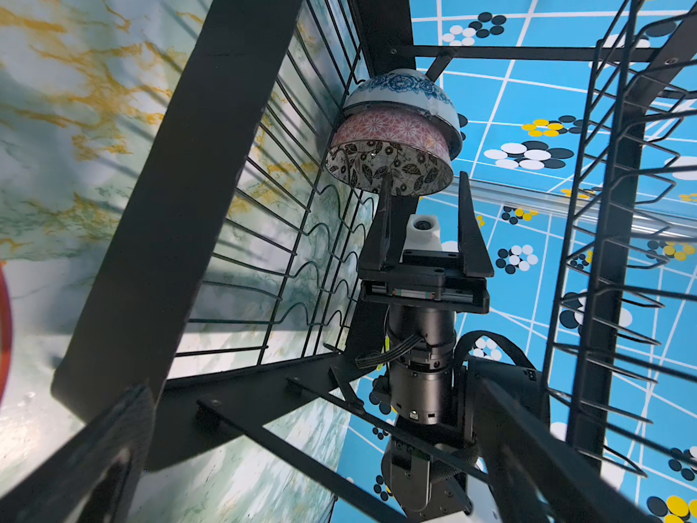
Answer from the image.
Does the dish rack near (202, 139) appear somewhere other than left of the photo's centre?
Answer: No
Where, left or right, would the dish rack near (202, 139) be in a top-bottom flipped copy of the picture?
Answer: Left
